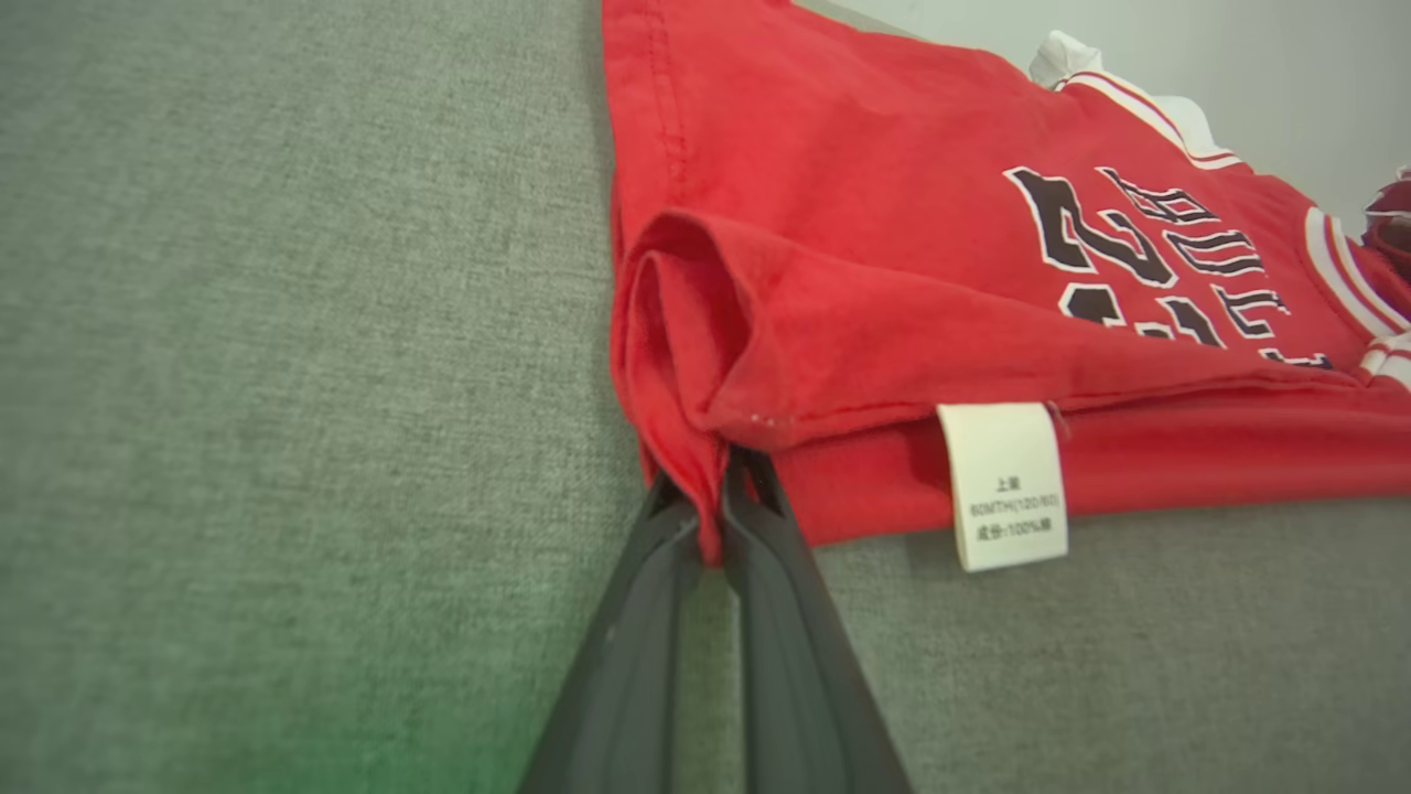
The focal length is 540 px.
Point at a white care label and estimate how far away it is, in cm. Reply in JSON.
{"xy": [1006, 472], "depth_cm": 10.4}
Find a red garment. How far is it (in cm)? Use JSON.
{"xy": [854, 169], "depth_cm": 15.6}
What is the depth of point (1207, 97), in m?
0.589
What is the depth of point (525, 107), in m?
0.141
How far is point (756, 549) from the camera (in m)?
0.072
